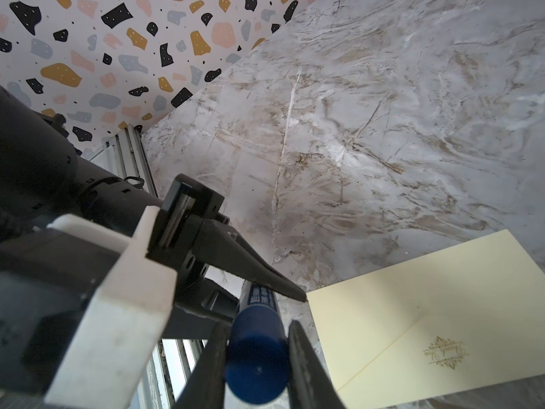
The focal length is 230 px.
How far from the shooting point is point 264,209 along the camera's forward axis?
349 mm

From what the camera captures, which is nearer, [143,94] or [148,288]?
[148,288]

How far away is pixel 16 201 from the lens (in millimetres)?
107

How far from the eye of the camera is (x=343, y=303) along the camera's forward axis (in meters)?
0.27

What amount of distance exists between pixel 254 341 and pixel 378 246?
0.793 ft

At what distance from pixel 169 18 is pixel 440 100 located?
1.747 feet

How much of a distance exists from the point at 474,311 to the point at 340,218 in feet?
0.50

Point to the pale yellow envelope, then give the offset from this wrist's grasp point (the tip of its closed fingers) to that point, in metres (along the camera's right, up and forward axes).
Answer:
(431, 319), offset (0.165, -0.058, 0.147)

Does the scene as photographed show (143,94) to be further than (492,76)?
Yes

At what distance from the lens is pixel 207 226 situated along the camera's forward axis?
0.434 ft

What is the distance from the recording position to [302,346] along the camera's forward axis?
77 millimetres

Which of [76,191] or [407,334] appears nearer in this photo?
[76,191]

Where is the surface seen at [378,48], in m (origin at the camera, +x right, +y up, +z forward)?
(0.185, 0.259, 0.418)

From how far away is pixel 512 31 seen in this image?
1.163 feet

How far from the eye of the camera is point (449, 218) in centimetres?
27.6

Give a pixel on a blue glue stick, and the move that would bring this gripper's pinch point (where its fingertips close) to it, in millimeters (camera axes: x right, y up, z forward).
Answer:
(256,361), offset (2, 1, -19)

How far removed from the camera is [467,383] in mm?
217

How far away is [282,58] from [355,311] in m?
0.47

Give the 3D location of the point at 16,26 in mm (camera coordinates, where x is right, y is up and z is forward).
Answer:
(-450, 292, 369)
